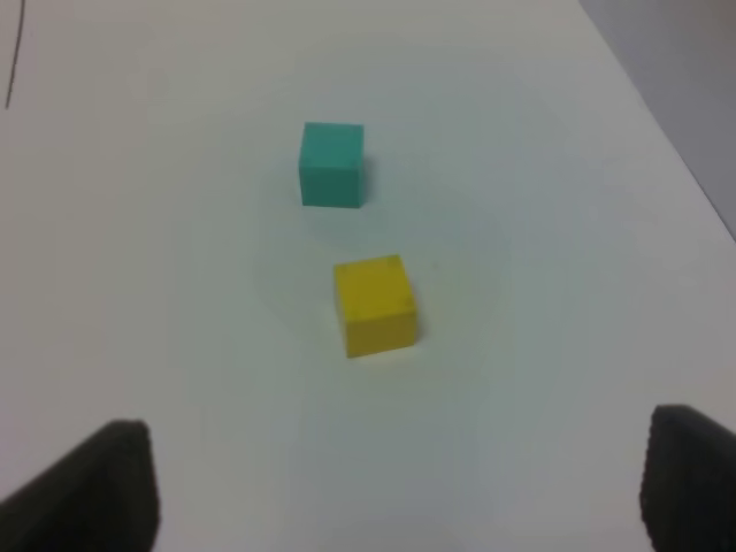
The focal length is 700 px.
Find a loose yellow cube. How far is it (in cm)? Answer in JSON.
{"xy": [376, 304], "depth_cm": 39.6}
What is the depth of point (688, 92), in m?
0.52
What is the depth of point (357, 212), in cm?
49.6
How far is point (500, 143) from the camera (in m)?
0.55
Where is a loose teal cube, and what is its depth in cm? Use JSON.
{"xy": [331, 165], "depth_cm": 47.0}
